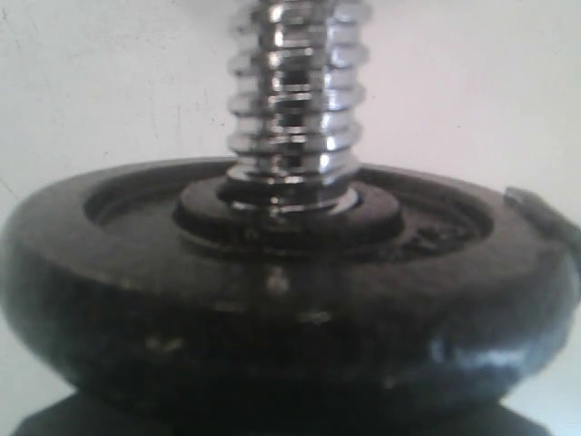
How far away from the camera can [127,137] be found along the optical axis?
14.2 cm

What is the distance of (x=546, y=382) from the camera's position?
0.227 m

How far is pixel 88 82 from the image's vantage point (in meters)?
0.135

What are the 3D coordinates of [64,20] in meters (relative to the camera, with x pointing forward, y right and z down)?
(0.129, -0.064, -0.051)

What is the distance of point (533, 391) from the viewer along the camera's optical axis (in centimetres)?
22.4

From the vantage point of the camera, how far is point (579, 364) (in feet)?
0.781

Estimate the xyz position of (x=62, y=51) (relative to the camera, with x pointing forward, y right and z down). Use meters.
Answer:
(0.132, -0.066, -0.043)

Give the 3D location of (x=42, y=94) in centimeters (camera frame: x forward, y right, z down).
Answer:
(13.3, -7.3, -3.0)

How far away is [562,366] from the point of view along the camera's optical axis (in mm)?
233

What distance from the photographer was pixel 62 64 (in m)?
0.133

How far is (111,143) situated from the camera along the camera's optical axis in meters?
0.141

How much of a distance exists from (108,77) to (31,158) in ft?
0.108

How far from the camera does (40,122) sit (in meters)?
0.134
